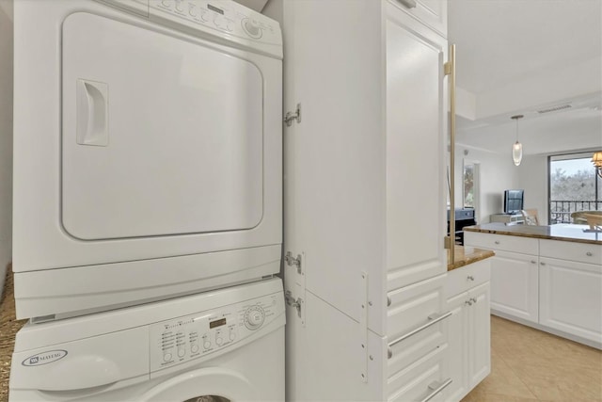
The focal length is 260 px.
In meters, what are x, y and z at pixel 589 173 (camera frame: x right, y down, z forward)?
(7.84, -0.74, 7.15)

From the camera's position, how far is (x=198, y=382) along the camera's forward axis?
880mm

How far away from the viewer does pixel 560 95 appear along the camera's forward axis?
2.71m

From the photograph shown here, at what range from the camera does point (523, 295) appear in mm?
2553

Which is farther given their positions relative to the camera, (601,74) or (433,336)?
(601,74)

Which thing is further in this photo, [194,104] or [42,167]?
[194,104]

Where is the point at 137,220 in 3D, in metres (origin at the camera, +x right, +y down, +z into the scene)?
(-0.51, 0.06, 0.82)

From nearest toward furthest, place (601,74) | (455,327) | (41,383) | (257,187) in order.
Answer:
(41,383)
(257,187)
(455,327)
(601,74)

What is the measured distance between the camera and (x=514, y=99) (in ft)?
10.0

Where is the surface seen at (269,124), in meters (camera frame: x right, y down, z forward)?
(-0.13, -0.32, 1.10)

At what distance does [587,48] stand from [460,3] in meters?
1.56

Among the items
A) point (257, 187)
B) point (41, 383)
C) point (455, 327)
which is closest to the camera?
point (41, 383)

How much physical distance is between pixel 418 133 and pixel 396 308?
0.64 meters

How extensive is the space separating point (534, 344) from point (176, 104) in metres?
3.29

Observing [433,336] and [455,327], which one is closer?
[433,336]

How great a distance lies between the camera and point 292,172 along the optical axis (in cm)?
115

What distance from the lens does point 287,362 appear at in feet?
3.90

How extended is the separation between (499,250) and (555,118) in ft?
9.68

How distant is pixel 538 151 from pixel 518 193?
1.22 metres

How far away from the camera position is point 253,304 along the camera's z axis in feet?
3.40

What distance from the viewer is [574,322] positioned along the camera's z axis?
227cm

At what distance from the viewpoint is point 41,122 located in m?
0.70

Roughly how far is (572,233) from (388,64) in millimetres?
2969
